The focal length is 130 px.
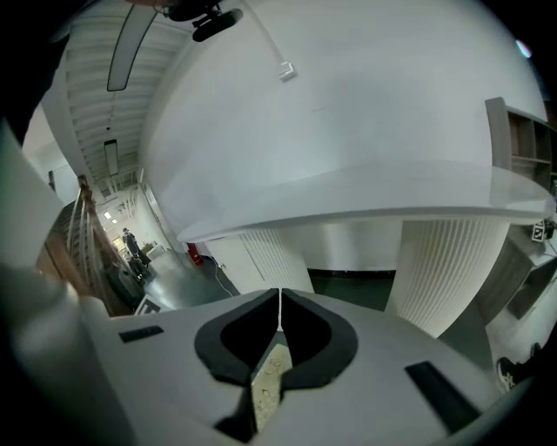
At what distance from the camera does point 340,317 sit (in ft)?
0.20

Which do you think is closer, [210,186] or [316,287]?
[316,287]

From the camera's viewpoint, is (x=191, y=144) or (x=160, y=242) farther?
(x=160, y=242)

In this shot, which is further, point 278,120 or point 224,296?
point 224,296

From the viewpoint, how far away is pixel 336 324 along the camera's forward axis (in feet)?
0.19

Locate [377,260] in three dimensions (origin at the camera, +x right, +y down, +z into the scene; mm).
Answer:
(608, 222, 701)

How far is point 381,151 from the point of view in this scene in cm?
45.5

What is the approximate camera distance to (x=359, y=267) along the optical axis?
2.568ft

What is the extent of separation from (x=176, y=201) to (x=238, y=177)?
53.84 inches

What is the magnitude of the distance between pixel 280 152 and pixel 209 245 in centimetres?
58.6

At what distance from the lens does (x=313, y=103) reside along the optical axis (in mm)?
478

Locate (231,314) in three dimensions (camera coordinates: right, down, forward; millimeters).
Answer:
(-29, 53, 67)

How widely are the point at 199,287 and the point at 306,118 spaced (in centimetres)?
186.0

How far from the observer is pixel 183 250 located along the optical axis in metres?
2.48

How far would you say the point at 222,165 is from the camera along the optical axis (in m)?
0.89

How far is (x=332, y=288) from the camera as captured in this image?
2.735 feet

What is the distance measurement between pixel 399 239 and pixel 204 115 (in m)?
1.55

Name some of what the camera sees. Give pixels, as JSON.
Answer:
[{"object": "seat", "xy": [269, 387]}]
